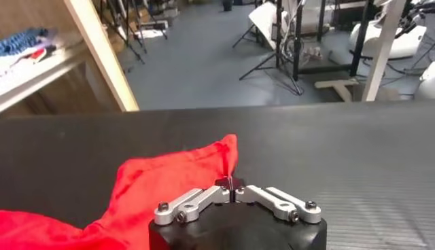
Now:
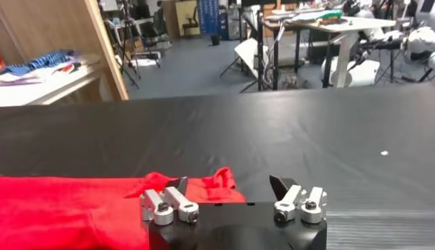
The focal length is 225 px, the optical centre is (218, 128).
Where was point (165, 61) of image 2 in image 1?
[173, 32]
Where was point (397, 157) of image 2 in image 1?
out of view
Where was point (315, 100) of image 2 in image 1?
[407, 131]
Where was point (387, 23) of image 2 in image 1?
out of view
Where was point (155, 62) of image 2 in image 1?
[162, 33]
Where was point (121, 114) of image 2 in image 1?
[70, 148]
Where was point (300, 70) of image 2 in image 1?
[324, 39]
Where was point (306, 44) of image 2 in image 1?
[332, 6]
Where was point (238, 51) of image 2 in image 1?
[252, 18]
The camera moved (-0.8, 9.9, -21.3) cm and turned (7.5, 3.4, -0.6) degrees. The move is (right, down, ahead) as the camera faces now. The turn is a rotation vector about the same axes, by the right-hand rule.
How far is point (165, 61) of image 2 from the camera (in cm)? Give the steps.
Match in image 1: (173, 32)
Lens distortion: small
With the camera's turn undone = (173, 32) rotated by (-7.5, -3.4, 0.6) degrees = (162, 64)
Parallax in x = 162 - 165 = -3 px, too small to triangulate
Depth by eye ~ 450.7 cm
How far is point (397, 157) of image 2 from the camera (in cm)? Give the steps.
Match in image 1: out of view, so can't triangulate
Depth by eye ~ 30.0 cm
